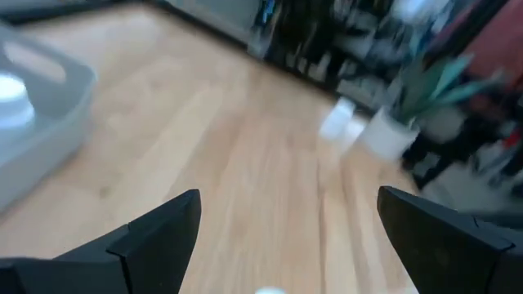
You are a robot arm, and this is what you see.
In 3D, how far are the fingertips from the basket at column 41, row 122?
11.8 in
